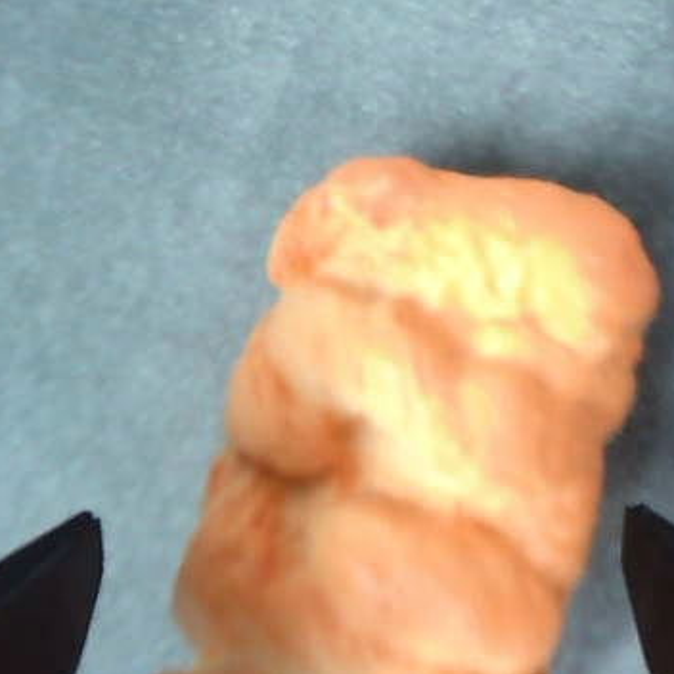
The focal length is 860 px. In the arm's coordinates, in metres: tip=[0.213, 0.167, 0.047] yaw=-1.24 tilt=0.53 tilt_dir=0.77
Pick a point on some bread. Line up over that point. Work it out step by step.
Bread: pixel (422, 449)
Going straight down, the gripper lands at: (368, 537)
Offset right in the picture: about 0.010 m
Offset up in the picture: about 0.014 m
Picture right, in the arm's axes = (cos(yaw), sin(yaw)) = (cos(-1.24), sin(-1.24)) = (0.325, -0.946)
Picture up, in the arm's axes = (-sin(yaw), cos(yaw)) = (0.946, 0.325)
Move = offset right * picture right + offset up * picture up = 0.010 * (0.325, -0.946) + 0.014 * (0.946, 0.325) = (0.016, -0.005) m
Target = tip + move = (0.213, 0.167) + (0.016, -0.005) = (0.229, 0.162) m
Length of the move = sqrt(0.016^2 + (-0.005)^2) = 0.017 m
Lined up already (within 0.02 m)? 0.017 < 0.02, so yes
